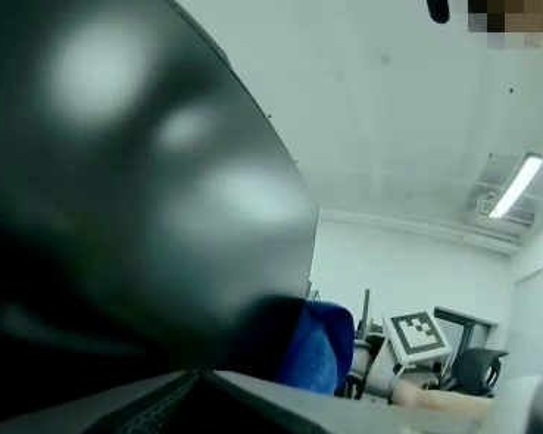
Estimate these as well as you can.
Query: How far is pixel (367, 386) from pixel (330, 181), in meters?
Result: Straight line: 4.059 meters.
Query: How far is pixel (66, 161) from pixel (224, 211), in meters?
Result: Straight line: 0.092 meters.
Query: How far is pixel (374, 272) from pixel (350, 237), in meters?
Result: Straight line: 0.687 meters.
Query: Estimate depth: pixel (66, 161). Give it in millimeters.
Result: About 60 millimeters.
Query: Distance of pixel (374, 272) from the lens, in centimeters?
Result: Pixel (374, 272) sits about 351.0 centimeters away.
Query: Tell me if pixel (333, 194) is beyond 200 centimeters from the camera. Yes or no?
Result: Yes.
